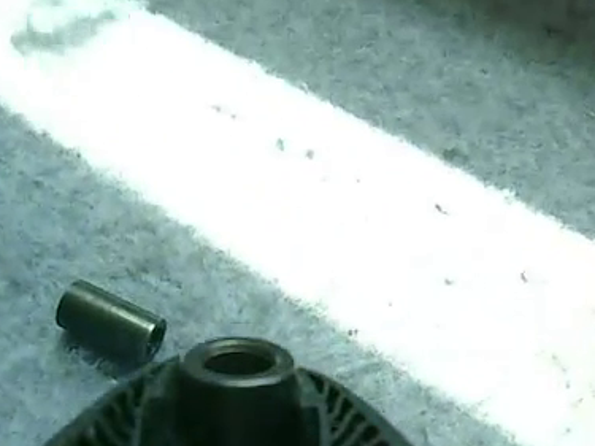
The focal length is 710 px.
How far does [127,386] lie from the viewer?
0.114m

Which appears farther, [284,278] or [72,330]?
[284,278]

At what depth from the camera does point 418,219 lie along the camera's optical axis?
29.3 cm

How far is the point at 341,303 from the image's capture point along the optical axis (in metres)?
0.267

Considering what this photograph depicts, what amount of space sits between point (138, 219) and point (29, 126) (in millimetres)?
68

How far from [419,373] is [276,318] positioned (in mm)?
55

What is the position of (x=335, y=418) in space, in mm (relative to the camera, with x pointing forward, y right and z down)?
(111, 6, 30)

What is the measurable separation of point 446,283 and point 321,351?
58 millimetres

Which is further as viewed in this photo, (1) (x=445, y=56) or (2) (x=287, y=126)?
(1) (x=445, y=56)

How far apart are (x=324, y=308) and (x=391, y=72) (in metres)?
0.132

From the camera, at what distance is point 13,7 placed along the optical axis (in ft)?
1.118

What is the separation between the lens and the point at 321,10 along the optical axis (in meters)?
0.361

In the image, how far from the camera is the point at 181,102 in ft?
1.038

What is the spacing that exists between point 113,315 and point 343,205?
0.105m

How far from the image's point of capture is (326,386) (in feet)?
0.391

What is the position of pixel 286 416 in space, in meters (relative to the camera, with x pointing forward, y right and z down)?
(0.112, -0.002, 0.031)

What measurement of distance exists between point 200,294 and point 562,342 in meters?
0.135

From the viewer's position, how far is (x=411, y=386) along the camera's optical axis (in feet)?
0.822

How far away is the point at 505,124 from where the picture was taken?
328mm

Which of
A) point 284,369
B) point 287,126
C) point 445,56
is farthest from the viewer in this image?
point 445,56

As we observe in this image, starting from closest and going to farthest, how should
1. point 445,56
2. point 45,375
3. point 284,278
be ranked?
point 45,375 < point 284,278 < point 445,56

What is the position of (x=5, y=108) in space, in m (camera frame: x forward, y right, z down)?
(0.305, -0.125, -0.049)

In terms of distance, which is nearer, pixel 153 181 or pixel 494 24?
pixel 153 181
